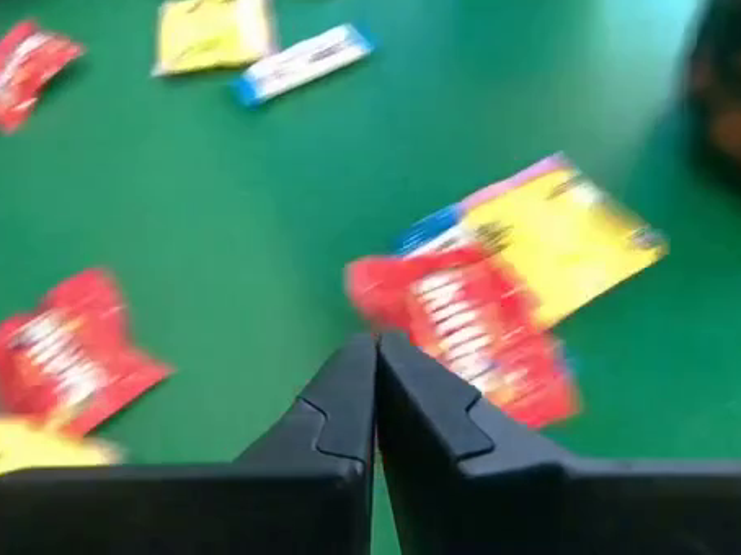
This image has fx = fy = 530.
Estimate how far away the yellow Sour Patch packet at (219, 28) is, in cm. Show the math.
True size ≈ 8.2 cm
Edge pixels: (158, 36), (271, 22)
Apparent size = √((271 − 158)² + (36 − 22)²) = 114 px
Depth = focal length × true size ÷ apparent size = 530 × 8.2 ÷ 114 = 38.1 cm
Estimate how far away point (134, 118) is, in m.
0.346
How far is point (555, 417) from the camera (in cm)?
20.3
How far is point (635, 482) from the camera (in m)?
0.035
